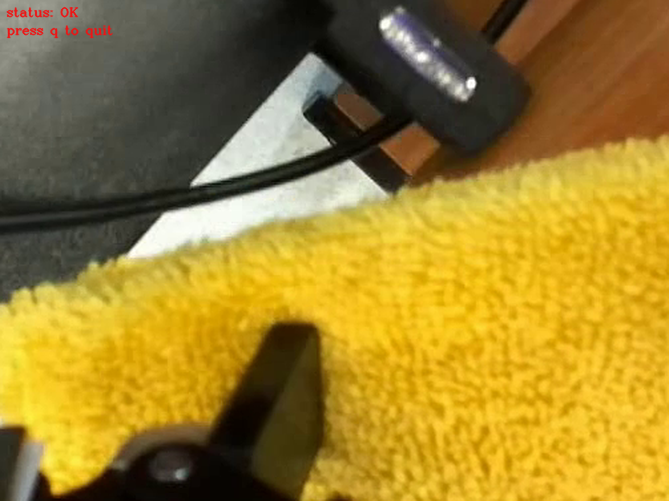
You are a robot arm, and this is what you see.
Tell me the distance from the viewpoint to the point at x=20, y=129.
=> ~21 centimeters
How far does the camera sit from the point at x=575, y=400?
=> ~15 centimeters
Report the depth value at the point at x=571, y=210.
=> ~14 centimeters
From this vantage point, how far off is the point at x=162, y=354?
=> ~15 centimeters
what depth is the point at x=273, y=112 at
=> ~21 centimeters
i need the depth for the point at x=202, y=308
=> ~15 centimeters
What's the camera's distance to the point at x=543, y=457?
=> ~15 centimeters
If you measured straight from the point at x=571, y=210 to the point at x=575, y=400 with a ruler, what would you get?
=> ~3 centimeters
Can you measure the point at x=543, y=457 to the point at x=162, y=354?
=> ~6 centimeters
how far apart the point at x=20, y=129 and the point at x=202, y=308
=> ~8 centimeters
